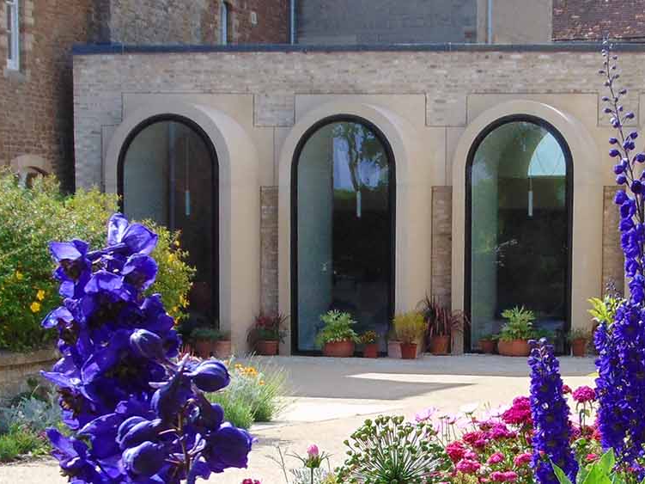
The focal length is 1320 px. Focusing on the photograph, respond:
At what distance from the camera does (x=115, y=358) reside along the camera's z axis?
2261 millimetres

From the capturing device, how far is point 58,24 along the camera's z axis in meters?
19.9

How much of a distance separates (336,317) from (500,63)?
13.3 ft

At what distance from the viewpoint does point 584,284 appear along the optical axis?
1756 centimetres

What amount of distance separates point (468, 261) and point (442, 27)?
31.1 ft

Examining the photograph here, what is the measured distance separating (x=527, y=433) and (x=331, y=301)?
1169cm

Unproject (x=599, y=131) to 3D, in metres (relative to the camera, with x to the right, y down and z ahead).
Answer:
(3.69, -1.47, 17.60)

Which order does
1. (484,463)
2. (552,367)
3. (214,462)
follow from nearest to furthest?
(214,462)
(552,367)
(484,463)

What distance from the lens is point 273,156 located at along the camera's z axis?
18.3 m

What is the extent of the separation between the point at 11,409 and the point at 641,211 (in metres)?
6.93

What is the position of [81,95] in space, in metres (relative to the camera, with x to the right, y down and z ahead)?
(-3.42, -2.07, 18.76)

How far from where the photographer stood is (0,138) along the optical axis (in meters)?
18.8

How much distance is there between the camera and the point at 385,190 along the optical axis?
1814 cm

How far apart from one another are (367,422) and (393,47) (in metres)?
11.4

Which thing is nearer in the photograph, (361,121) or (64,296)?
(64,296)

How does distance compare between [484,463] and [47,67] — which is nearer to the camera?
[484,463]

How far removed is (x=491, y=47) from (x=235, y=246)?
4.36 meters

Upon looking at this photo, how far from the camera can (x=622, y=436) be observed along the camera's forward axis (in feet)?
14.6

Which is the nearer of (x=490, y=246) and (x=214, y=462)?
(x=214, y=462)

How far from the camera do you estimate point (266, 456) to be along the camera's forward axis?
8444 mm

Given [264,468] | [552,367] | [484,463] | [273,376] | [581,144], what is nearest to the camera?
[552,367]

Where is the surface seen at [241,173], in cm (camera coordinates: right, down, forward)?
(-109, -93, 1790)

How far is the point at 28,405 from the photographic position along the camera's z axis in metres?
10.6
